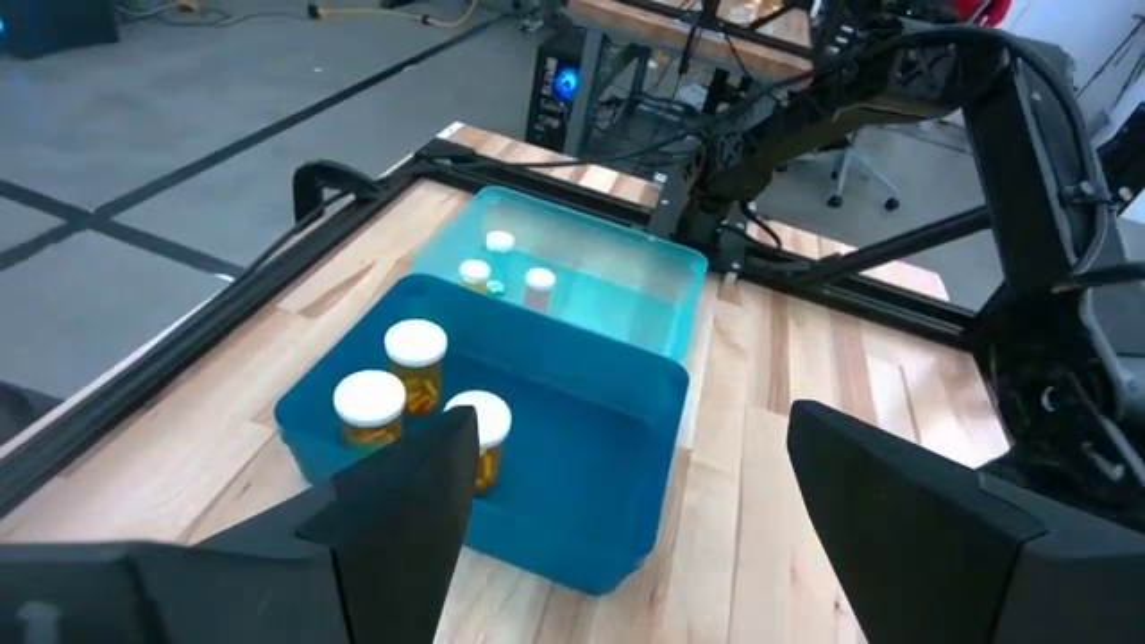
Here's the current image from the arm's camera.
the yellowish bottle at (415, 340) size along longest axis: 78 millimetres.
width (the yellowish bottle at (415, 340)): 38 millimetres.
